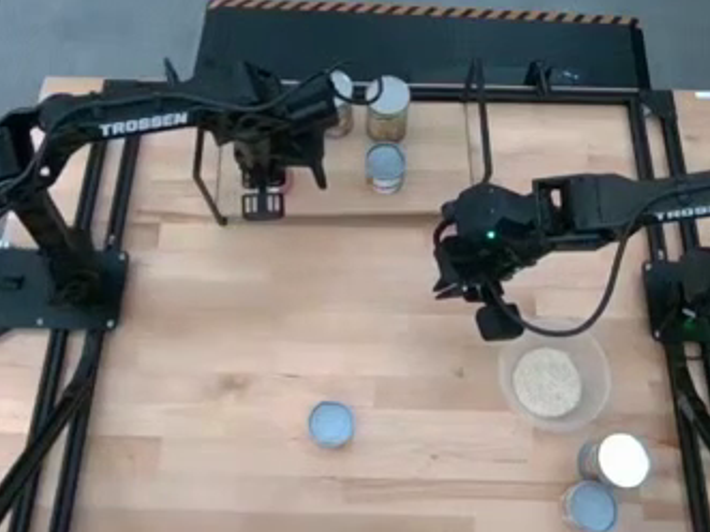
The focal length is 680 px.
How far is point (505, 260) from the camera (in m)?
0.79
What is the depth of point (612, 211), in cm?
70.8
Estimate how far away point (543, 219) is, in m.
0.74
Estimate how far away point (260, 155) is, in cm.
85.5
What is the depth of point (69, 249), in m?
0.88
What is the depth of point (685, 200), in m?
0.69
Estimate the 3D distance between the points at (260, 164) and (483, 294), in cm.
32.8
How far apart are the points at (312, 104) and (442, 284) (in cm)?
29.3
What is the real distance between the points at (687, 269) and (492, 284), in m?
0.30
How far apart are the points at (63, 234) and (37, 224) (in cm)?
4.7
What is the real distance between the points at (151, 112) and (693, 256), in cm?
70.8
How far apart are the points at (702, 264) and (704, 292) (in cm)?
3.7
